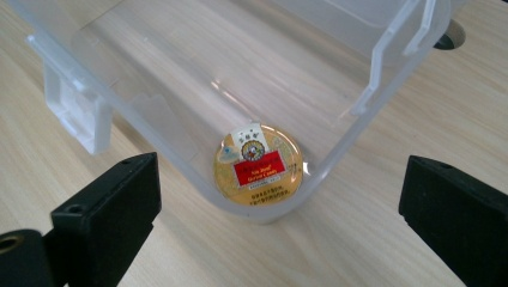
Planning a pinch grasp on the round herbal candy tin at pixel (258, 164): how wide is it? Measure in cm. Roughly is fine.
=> 7 cm.
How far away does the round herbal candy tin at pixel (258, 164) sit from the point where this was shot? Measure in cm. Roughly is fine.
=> 20 cm.
